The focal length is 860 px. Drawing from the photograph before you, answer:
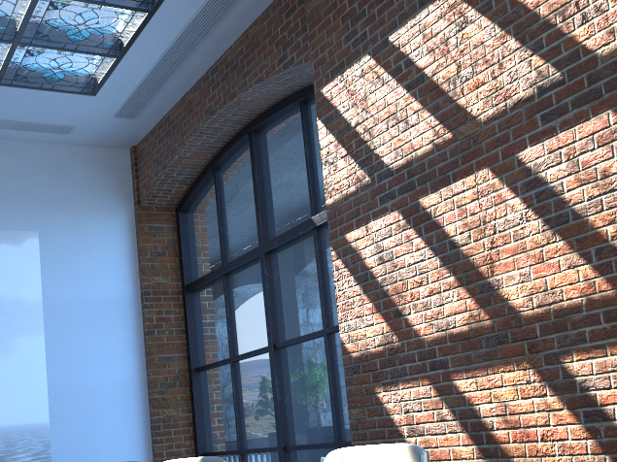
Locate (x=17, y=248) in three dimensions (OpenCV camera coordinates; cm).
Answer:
(-270, 18, 818)

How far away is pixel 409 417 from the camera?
4.63 m

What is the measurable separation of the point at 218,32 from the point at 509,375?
12.5ft

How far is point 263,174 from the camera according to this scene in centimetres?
737

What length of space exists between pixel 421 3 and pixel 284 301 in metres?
3.04

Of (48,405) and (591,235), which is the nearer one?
(591,235)

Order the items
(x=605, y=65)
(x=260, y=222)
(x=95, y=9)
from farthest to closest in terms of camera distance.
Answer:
(x=260, y=222)
(x=95, y=9)
(x=605, y=65)

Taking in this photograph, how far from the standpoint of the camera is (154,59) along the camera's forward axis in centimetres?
702

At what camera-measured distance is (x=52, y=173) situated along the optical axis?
8527mm

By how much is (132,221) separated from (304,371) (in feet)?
9.77

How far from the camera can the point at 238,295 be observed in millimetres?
7769

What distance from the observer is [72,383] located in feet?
26.5

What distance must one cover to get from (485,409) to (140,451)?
498cm

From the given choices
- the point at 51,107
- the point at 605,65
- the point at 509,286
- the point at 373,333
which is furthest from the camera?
the point at 51,107

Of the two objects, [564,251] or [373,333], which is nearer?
[564,251]

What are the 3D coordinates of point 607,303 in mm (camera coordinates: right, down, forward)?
(1227, 295, 3461)

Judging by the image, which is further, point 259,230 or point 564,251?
point 259,230

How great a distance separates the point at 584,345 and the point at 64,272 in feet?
19.4

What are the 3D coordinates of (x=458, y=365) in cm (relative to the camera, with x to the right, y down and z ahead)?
(76, 68, 429)

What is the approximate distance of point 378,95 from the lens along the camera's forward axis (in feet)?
16.4

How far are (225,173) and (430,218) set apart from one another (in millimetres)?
3828

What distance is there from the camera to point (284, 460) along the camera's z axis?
6811mm

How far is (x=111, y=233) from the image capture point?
341 inches
